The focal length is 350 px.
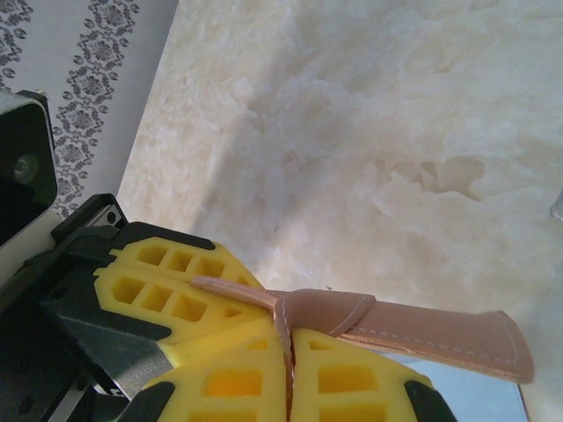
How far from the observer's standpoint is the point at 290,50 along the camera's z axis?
353mm

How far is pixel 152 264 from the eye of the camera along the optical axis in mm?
140

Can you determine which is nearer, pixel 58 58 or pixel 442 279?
pixel 442 279

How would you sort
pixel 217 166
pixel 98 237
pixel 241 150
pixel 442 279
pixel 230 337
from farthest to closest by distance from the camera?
pixel 217 166
pixel 241 150
pixel 442 279
pixel 98 237
pixel 230 337

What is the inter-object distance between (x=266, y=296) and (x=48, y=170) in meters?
0.09

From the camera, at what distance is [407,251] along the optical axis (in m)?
0.23

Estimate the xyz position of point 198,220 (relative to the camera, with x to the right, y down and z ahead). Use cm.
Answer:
(-9.8, 0.6, 40.9)

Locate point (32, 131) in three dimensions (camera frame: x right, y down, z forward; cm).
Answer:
(-8.3, -2.8, 11.4)

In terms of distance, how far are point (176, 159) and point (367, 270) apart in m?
0.32

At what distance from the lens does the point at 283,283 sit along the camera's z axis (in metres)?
0.30

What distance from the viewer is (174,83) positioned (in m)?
0.52

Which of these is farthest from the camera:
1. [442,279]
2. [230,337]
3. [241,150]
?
[241,150]

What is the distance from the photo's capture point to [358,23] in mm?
298

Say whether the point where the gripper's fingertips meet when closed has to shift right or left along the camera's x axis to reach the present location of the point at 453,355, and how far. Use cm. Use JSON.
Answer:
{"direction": "right", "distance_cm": 5.2}

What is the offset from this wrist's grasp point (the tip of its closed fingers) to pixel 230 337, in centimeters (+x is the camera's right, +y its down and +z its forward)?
(-1.8, 0.6, 2.3)

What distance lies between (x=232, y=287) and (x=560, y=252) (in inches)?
6.80

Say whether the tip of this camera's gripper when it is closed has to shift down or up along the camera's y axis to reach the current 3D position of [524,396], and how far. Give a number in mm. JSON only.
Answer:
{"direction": "down", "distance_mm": 60}

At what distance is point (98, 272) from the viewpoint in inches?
4.99

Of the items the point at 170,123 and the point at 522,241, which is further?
the point at 170,123

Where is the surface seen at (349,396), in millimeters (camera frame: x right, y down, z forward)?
(12, 31, 59)

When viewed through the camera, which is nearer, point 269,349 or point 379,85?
point 269,349

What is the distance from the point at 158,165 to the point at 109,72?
219 mm

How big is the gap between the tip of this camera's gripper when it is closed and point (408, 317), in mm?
49

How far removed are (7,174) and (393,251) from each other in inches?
8.46

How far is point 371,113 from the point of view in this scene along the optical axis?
27.3 centimetres

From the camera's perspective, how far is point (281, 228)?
31.6 cm

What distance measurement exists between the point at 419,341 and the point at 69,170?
634mm
